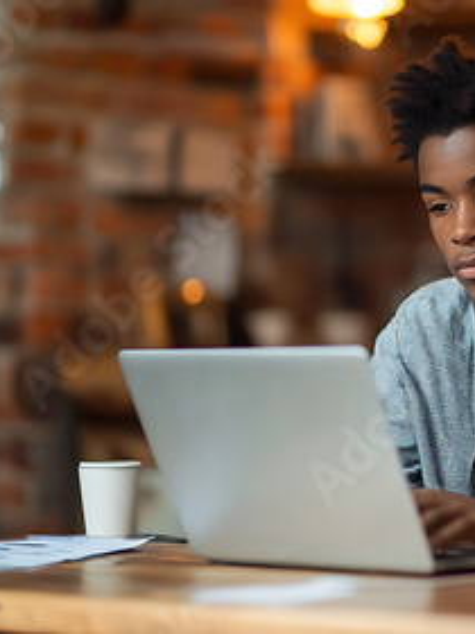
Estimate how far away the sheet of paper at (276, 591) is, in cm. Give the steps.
Opposite edges: (194, 602), (360, 585)
Actual size ≈ 16.1 cm
Size in pixels = √((360 - 194)² + (602 - 585)²) = 167 px
Focal length ≈ 2270 px
Distance from the camera = focal length × actual size / size in pixels = 2270 × 16.1 / 167 = 218.8 cm
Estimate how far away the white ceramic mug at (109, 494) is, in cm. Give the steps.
Opposite edges: (109, 461), (109, 537)
Actual size ≈ 9.3 cm
Size in pixels = 537 - 461 = 76 px
Distance from the camera = focal length × actual size / size in pixels = 2270 × 9.3 / 76 = 277.8 cm
